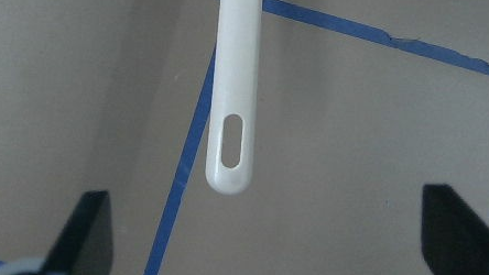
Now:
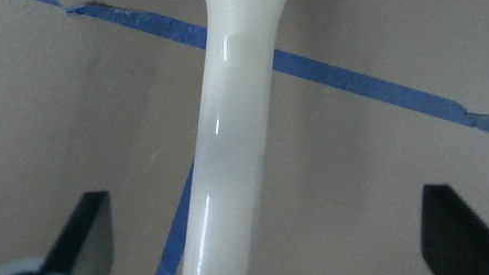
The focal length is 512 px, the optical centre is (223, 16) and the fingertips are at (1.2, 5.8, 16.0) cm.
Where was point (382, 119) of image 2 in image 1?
[335, 43]
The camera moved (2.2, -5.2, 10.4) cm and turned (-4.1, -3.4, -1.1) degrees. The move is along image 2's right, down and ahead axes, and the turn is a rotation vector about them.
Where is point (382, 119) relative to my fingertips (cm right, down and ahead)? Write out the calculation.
Same point in image 1: (335, 43)
Lens distortion: small
With the camera's turn undone = (335, 43) rotated by (4.1, 3.4, 1.1) degrees = (367, 9)
Disparity in y = 9 − 119 = -110 px
Pixels from centre = 9 − 16 = -7 px
Depth = (focal length × move down − pixels from centre × move ahead) ÷ disparity = (512 × (-5.2) − (-7) × 10.4) ÷ (-110) = (-2662.4 − (-72.8)) ÷ (-110) = -2589.6 ÷ (-110) = 23.5 cm
Right of the camera = (x − centre x) × depth ÷ focal length = (382 − 223) × 23.5 ÷ 512 = 7.3 cm
Down from the camera = (y − centre y) × depth ÷ focal length = (119 − 16) × 23.5 ÷ 512 = 4.7 cm
Offset = (right, down, depth) − fingertips = (7.3, 4.7, 23.5) − (1.2, 5.8, 16.0) = (6.1, -1.1, 7.5) cm
Between the fingers? no
